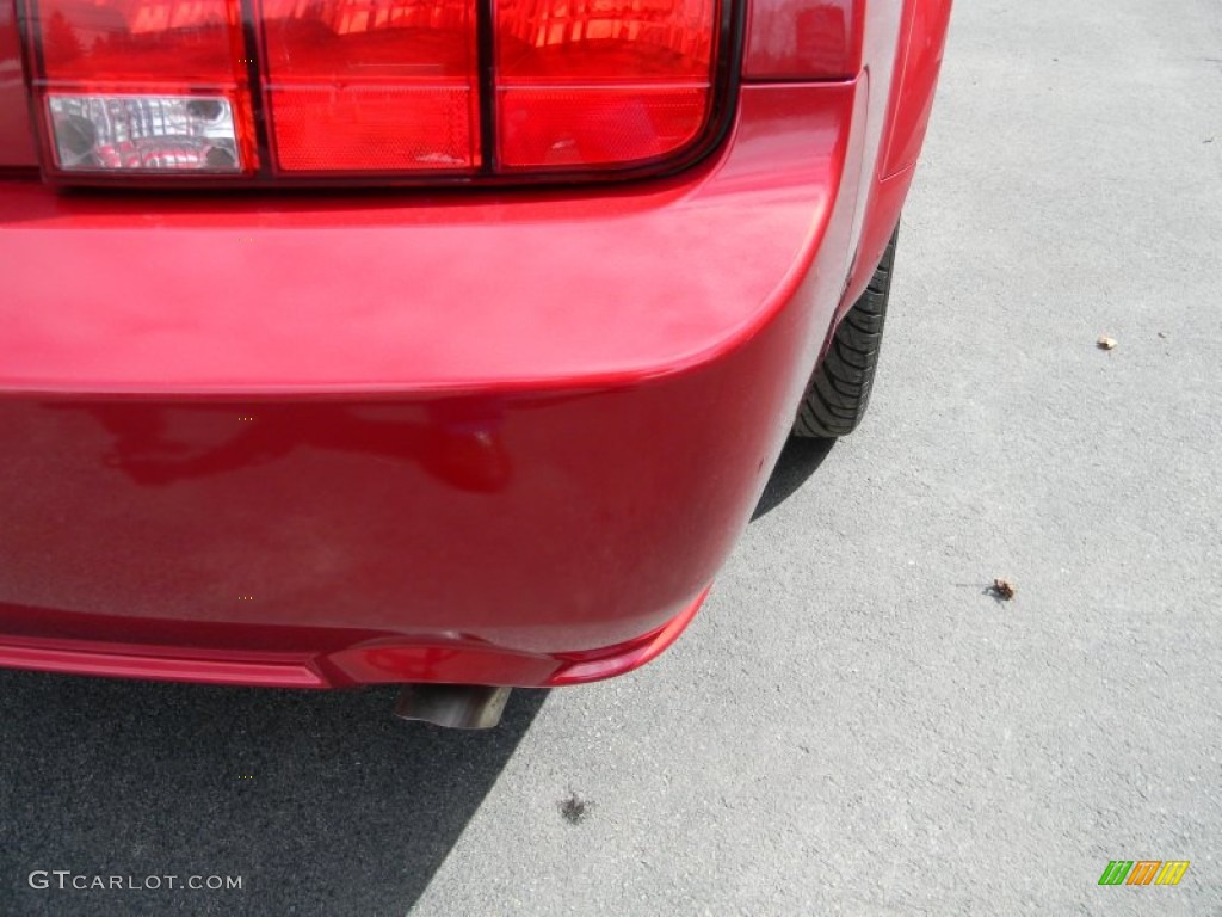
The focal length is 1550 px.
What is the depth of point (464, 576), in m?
1.019
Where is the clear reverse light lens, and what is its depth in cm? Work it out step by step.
Pixel: (144, 134)
Opposite edges: (51, 129), (235, 136)
Apparent size = √((235 - 51)² + (136 - 129)²) = 184 px
Physical size ≈ 11.6 cm
Depth = focal length × physical size / apparent size = 1550 × 11.6 / 184 = 97.7 cm
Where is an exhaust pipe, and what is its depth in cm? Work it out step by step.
Pixel: (452, 705)
Opposite edges: (395, 703), (504, 706)
Apparent size = √((504 - 395)² + (706 - 703)²) = 109 px
Physical size ≈ 8.3 cm
Depth = focal length × physical size / apparent size = 1550 × 8.3 / 109 = 118.0 cm
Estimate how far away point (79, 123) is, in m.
0.978
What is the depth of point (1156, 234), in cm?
240.5
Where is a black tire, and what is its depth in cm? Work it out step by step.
Pixel: (850, 362)
Opposite edges: (818, 438), (899, 231)
Apparent size = √((899 - 818)² + (438 - 231)²) = 222 px
Physical size ≈ 23.7 cm
Depth = focal length × physical size / apparent size = 1550 × 23.7 / 222 = 165.5 cm
